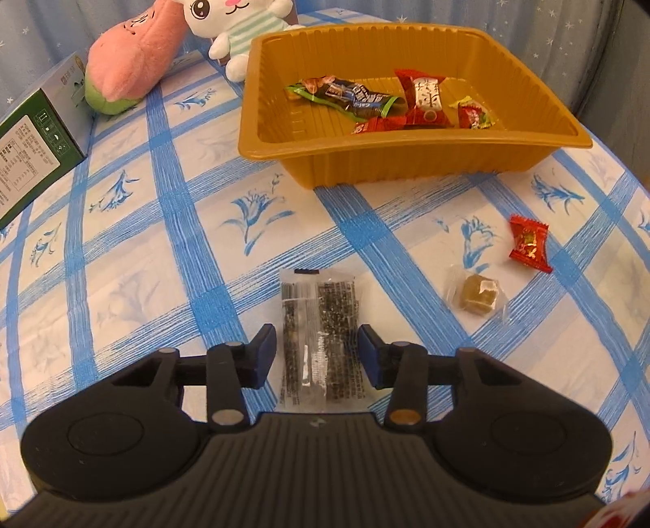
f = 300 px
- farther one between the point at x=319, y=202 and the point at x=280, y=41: point at x=280, y=41
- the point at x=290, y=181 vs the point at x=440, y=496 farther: point at x=290, y=181
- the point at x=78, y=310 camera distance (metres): 0.192
